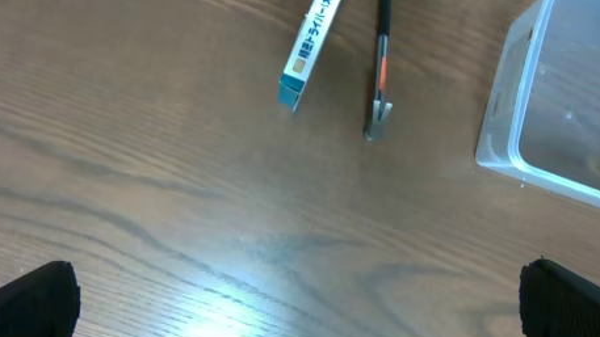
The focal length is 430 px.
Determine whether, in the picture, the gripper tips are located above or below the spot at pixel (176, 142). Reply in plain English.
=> The gripper tips appear below the spot at pixel (176, 142) in the picture.
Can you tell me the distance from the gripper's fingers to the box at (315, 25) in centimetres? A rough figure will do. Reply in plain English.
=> Looks like 30 cm.
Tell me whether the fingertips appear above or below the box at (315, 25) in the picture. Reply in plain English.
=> The fingertips appear below the box at (315, 25) in the picture.
